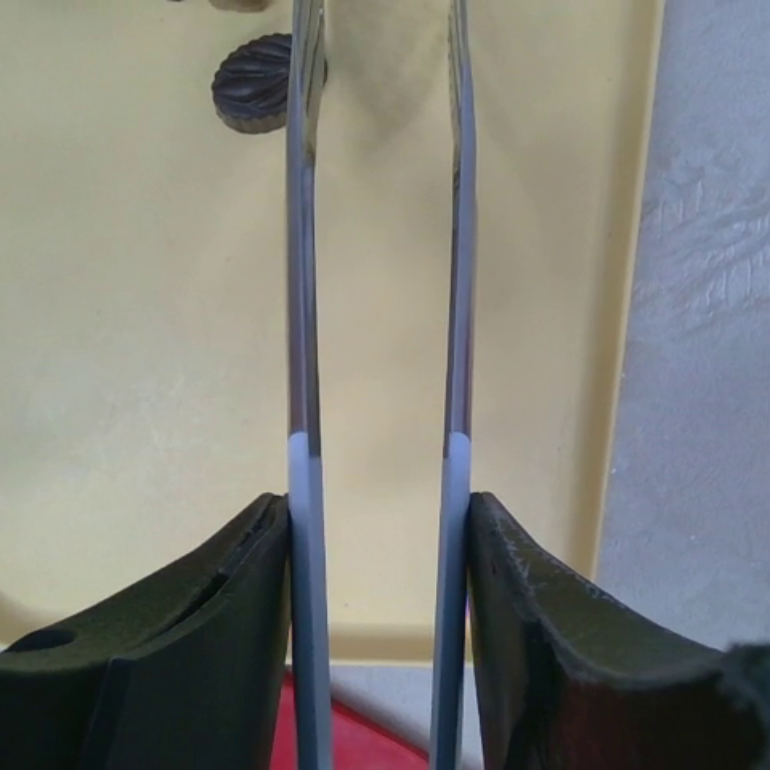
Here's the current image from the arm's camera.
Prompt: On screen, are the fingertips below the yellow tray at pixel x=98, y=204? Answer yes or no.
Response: Yes

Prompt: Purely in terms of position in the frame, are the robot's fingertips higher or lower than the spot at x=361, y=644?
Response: Higher

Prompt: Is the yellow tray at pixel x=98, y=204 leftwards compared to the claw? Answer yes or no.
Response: Yes

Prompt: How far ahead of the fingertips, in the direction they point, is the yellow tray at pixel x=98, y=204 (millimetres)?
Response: 107

